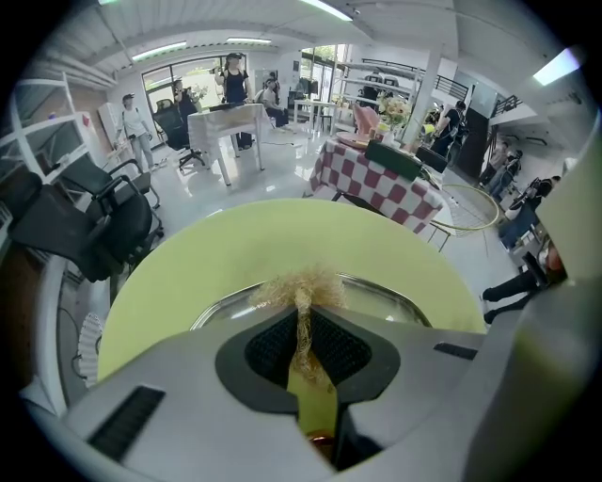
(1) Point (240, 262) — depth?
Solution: 168 millimetres.
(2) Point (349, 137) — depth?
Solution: 692 millimetres.
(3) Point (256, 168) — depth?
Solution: 1785 millimetres.
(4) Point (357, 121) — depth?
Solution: 1089 millimetres.
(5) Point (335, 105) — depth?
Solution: 2574 millimetres.
